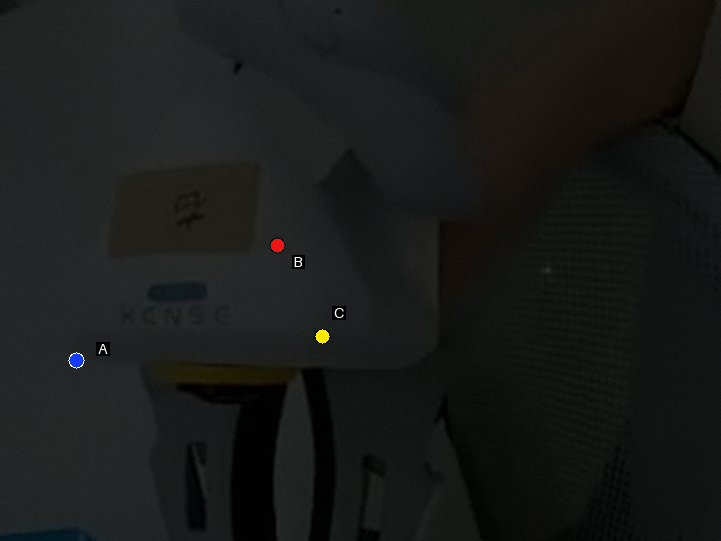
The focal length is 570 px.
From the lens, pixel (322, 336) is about 82 mm away.
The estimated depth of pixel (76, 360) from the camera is 313 mm.
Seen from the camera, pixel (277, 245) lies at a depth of 82 mm.
